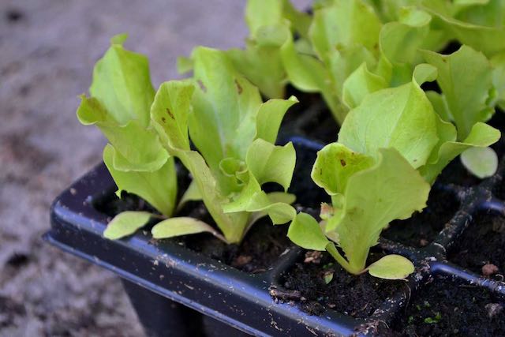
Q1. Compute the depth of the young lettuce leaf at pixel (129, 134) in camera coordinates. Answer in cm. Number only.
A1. 32.8

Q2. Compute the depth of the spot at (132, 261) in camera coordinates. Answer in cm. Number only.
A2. 34.9

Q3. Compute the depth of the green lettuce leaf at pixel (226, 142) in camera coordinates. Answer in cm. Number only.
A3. 34.2

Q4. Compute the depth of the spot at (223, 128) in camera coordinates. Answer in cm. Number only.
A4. 34.3

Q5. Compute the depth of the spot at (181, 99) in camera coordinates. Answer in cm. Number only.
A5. 31.9

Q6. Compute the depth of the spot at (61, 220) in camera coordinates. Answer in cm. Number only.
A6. 36.2

